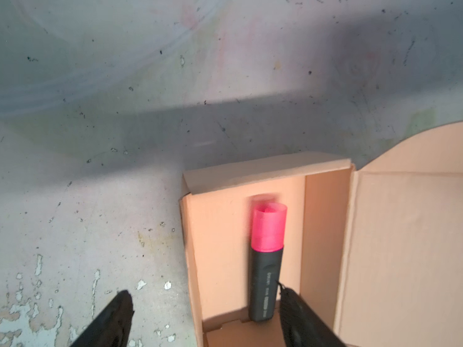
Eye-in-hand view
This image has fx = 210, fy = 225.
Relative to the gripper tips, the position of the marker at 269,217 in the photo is higher.
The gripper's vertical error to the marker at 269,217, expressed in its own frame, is 2.3 cm down.
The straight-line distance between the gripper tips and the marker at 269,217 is 9.9 cm.
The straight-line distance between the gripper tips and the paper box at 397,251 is 13.0 cm.
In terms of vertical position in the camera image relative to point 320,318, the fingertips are further up.
